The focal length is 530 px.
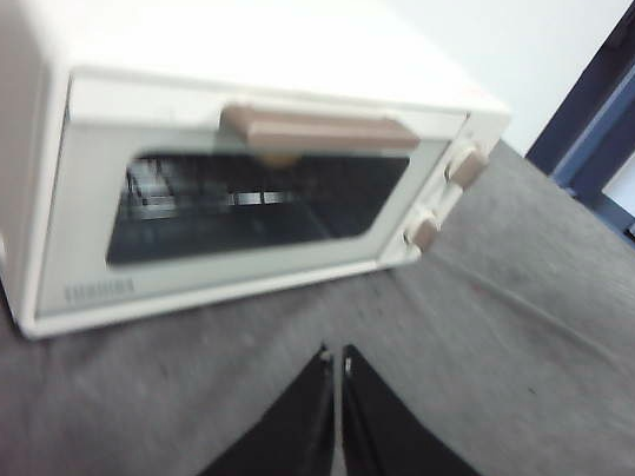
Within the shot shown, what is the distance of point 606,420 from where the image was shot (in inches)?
20.63

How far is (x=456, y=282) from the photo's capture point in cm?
60.2

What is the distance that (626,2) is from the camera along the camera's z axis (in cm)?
137.5

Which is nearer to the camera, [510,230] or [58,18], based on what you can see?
[58,18]

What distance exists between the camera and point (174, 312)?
0.411m

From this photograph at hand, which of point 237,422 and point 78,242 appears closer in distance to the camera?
point 78,242

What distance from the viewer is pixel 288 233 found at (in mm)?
403

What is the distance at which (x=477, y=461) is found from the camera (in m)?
0.419

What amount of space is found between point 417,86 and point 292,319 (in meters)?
0.214

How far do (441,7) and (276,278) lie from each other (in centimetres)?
84.6

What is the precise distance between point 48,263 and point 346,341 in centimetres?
24.9

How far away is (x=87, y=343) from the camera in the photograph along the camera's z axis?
0.364 meters

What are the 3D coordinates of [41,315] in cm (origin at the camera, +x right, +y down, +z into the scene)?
(-16.1, 4.5, 32.3)

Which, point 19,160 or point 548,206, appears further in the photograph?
point 548,206

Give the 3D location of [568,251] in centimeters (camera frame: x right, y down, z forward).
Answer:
(37.7, 2.0, 79.2)

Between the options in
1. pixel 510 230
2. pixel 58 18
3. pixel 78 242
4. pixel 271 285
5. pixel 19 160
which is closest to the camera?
pixel 58 18

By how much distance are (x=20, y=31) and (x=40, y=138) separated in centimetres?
5.3

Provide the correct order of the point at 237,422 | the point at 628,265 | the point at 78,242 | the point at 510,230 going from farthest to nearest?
1. the point at 628,265
2. the point at 510,230
3. the point at 237,422
4. the point at 78,242

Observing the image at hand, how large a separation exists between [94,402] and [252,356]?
0.375 feet

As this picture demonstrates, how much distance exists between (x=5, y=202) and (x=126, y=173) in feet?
0.270

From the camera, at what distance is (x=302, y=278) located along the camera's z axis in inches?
18.01

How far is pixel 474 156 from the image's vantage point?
44.5 centimetres

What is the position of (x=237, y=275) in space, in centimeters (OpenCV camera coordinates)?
(-6.1, 2.8, 40.8)
